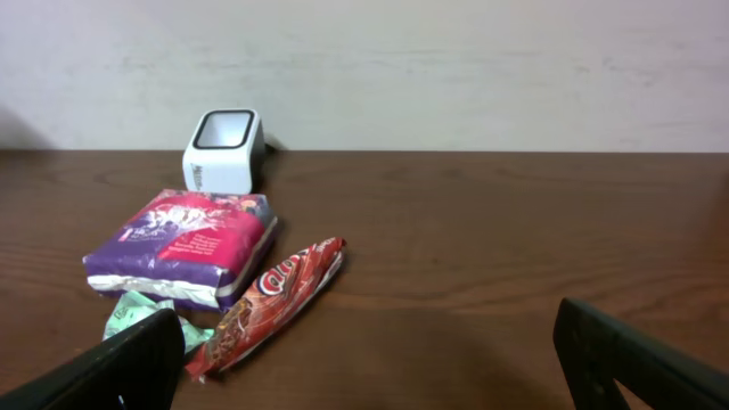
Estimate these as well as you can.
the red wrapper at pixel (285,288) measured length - 159 mm
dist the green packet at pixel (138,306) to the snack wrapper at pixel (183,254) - 50 mm
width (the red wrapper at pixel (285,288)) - 38 mm
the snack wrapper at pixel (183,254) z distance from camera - 300 mm
